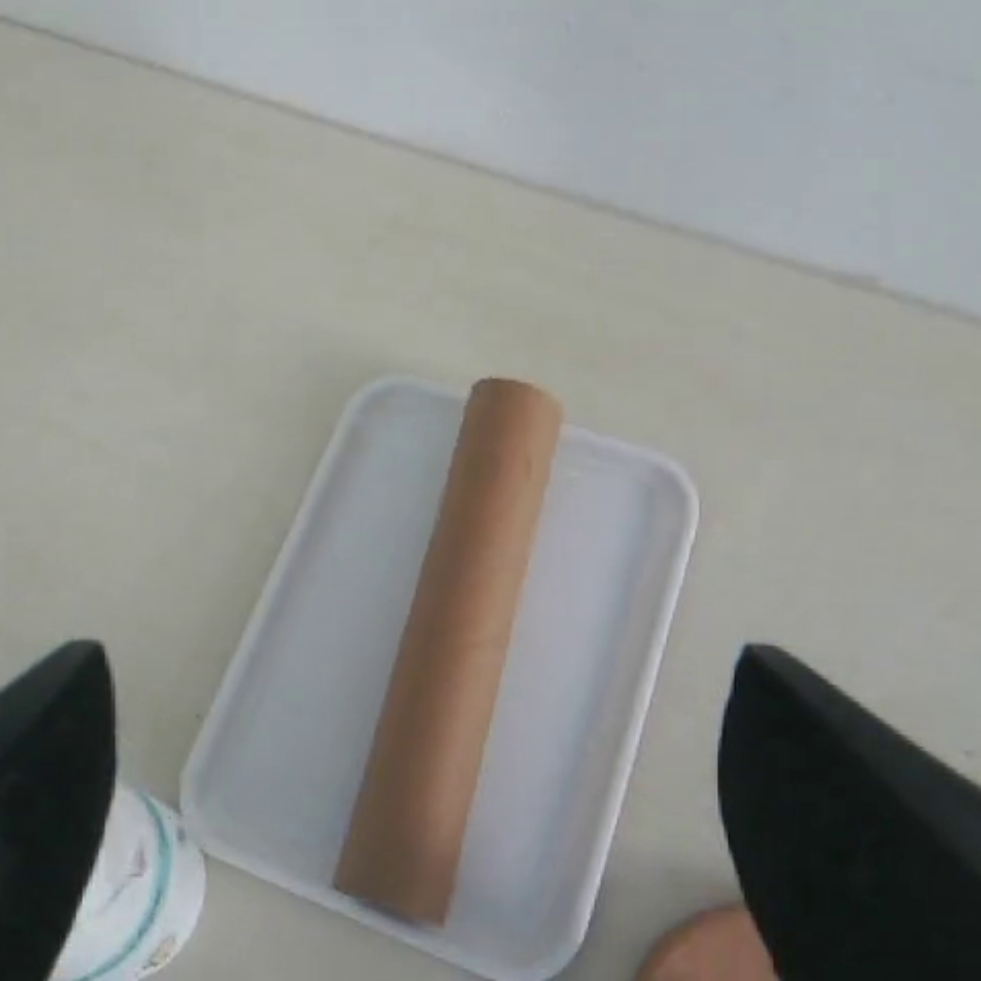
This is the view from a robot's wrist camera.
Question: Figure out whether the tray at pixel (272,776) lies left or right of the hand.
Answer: The tray is positioned to the gripper's left.

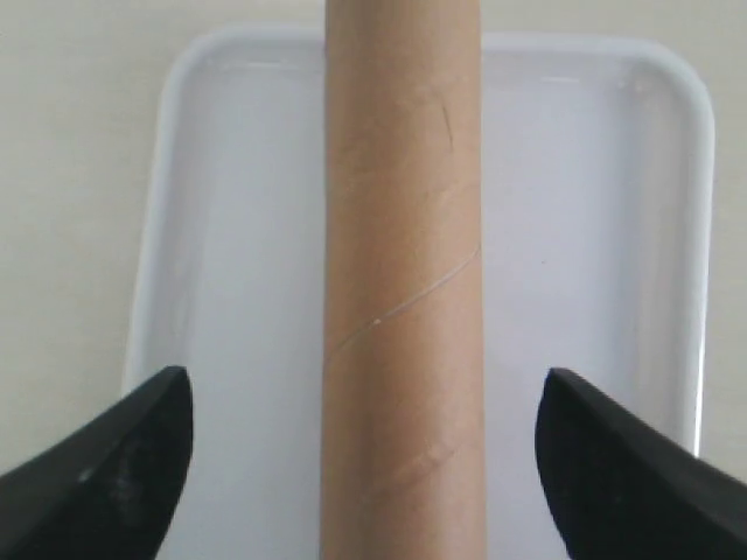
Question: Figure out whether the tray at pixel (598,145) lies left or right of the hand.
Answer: The tray is positioned to the gripper's right.

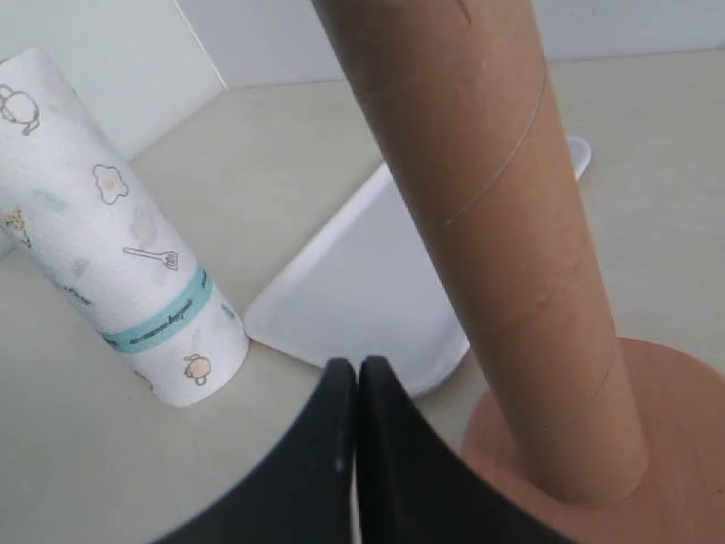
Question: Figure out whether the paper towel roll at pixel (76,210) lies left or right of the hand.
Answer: The paper towel roll at pixel (76,210) is positioned to the gripper's left.

